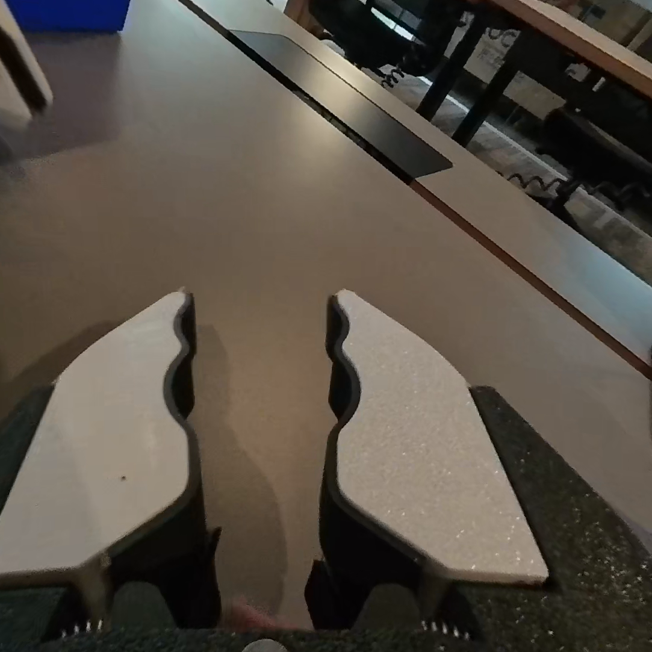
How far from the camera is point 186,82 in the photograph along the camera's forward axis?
37.7 centimetres

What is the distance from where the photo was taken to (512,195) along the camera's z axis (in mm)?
527

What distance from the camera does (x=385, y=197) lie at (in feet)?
1.29

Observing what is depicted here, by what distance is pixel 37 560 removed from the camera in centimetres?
5.7

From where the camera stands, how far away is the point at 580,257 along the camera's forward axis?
0.49 metres

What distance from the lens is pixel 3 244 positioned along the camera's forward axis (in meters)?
0.19

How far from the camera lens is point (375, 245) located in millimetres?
336

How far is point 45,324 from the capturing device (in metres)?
0.18

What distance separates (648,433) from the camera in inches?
12.90
